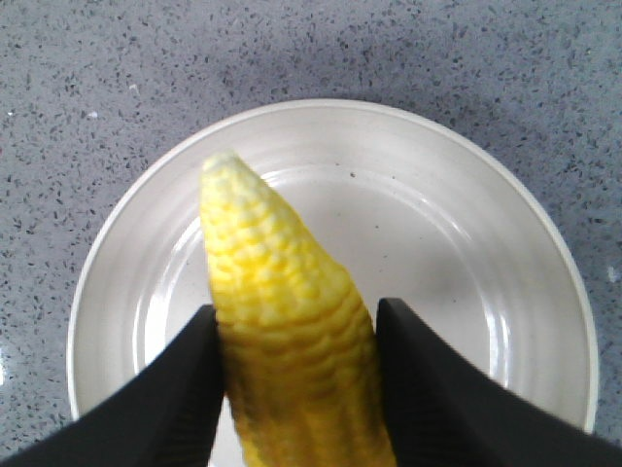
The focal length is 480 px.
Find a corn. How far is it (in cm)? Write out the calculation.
Pixel: (296, 331)
Edges: (219, 324), (361, 300)
Apparent size = √((361 - 219)² + (324 - 300)²) = 144 px
Physical size ≈ 3.2 cm
Distance from the camera = focal length · physical size / apparent size = 480 · 3.2 / 144 = 10.7 cm
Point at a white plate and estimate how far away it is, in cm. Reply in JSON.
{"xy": [431, 224], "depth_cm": 19.4}
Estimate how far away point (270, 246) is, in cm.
10.2
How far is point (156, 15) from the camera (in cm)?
21.8
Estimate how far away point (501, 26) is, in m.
0.20
